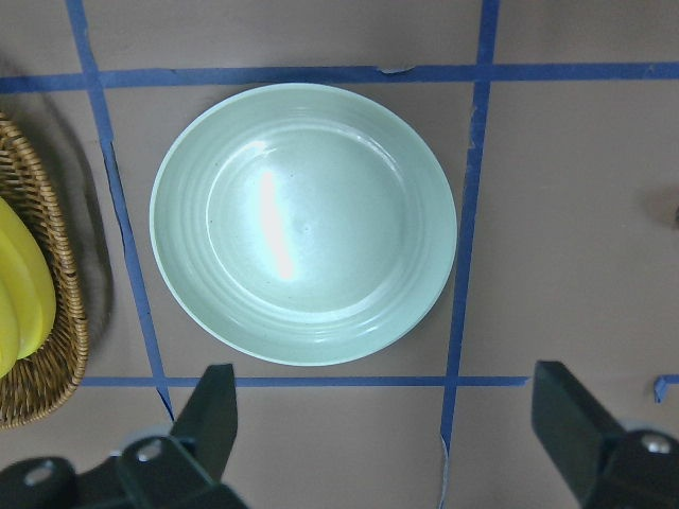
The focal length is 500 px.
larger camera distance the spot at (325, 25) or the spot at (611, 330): spot at (611, 330)
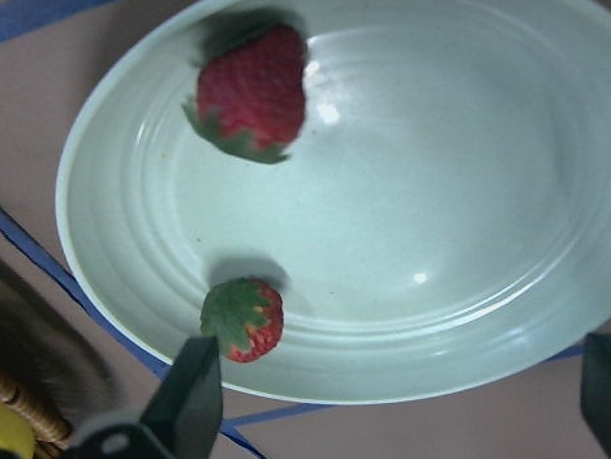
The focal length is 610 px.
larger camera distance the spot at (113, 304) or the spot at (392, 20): spot at (113, 304)
